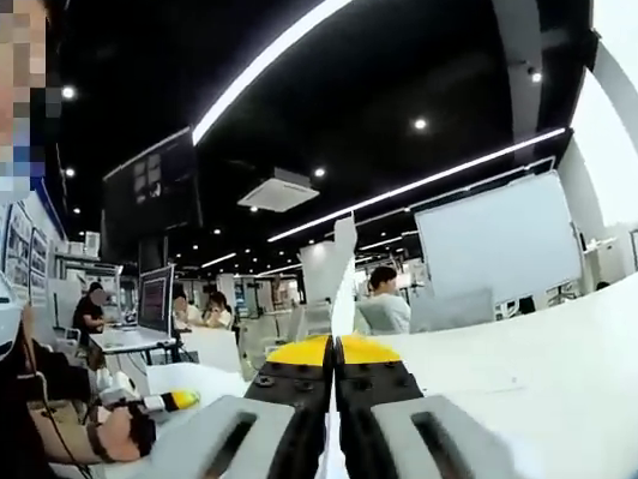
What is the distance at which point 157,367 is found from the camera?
351mm

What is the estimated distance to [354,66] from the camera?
1.986m

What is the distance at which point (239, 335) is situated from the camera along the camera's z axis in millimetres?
2617

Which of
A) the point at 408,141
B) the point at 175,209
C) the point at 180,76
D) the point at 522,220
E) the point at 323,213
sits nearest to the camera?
the point at 175,209

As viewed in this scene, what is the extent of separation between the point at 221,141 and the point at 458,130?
3.222 m

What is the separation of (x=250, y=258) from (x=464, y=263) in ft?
16.845

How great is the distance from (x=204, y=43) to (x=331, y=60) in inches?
46.49

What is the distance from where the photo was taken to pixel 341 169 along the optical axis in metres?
3.844

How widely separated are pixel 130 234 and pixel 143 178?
234 millimetres

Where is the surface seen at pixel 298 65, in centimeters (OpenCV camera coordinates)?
(-21.7, -159.9, 193.1)

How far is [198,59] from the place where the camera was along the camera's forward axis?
1638mm

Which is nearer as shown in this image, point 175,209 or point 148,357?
point 175,209

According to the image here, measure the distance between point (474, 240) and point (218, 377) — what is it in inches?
49.76

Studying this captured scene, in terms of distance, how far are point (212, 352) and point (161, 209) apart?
159.3cm

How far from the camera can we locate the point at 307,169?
3.727 meters

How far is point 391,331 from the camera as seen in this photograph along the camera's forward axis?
2.103 m

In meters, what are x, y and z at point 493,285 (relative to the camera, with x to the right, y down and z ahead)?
(0.879, 0.248, 1.048)

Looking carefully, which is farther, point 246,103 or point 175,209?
point 246,103

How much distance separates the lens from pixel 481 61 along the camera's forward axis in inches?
67.98

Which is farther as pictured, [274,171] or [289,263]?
[289,263]

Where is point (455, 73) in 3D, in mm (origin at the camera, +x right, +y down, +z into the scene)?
(1445, -1761, 1983)

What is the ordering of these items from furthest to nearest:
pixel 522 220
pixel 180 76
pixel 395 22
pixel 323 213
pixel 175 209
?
pixel 323 213 > pixel 180 76 > pixel 395 22 > pixel 522 220 > pixel 175 209

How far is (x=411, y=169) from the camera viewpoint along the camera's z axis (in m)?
3.998
